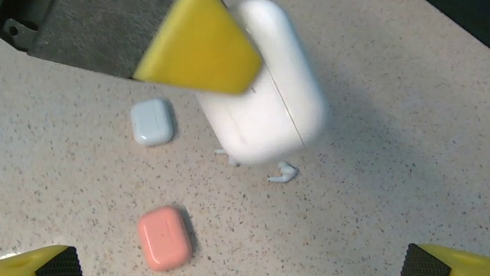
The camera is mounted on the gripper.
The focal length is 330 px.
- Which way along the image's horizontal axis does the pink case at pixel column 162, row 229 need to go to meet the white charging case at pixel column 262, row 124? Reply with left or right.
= right
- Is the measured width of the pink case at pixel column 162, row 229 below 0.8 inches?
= No.
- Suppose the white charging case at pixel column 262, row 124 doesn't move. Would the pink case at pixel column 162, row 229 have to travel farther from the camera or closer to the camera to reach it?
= closer
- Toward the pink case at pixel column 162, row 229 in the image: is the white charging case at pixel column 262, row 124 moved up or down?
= down
